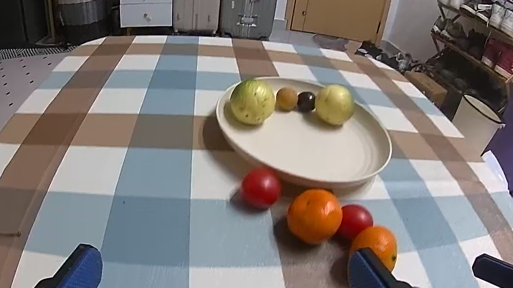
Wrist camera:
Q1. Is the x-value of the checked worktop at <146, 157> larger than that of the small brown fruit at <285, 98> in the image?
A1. no

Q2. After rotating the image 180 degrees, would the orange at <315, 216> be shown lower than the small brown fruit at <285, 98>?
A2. no

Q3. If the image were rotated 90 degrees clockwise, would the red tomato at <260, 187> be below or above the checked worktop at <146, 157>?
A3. below

